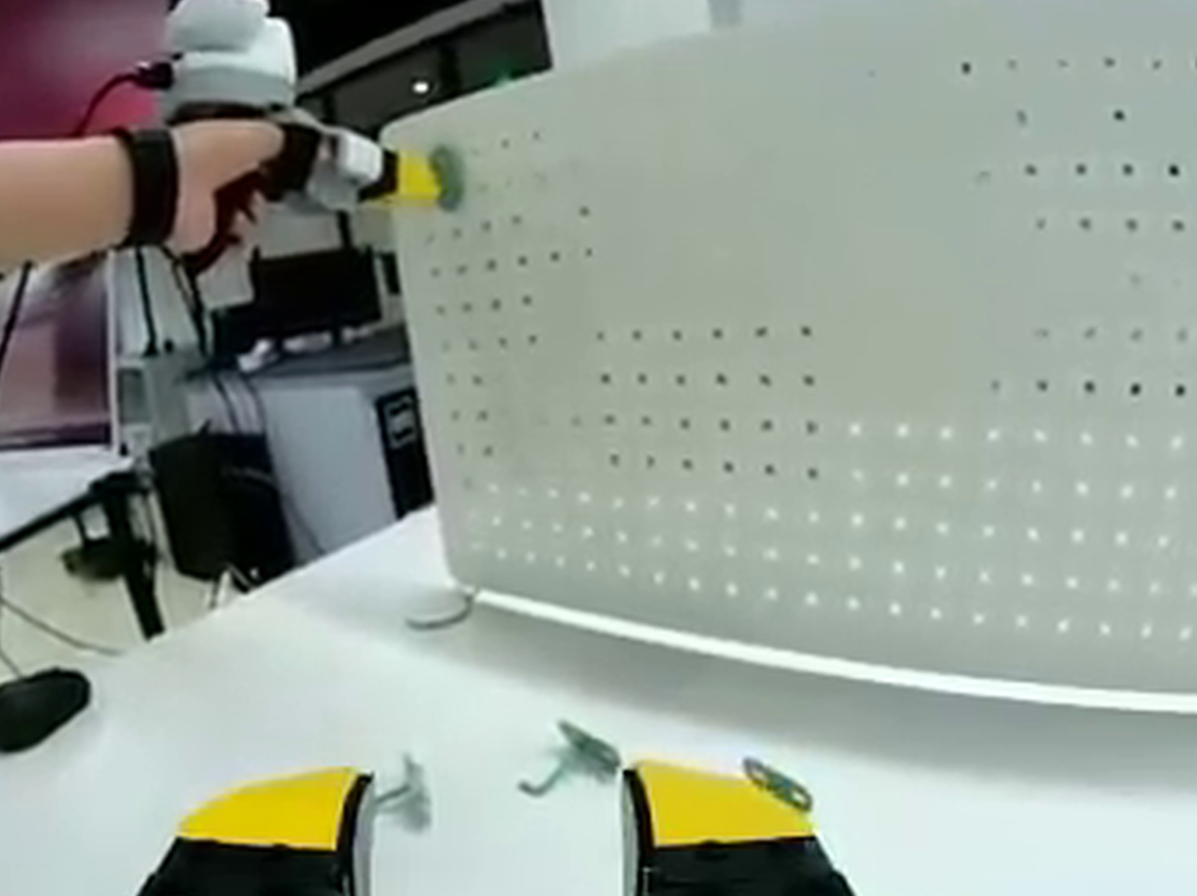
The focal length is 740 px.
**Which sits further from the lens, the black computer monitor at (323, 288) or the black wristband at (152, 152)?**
The black computer monitor is further away.

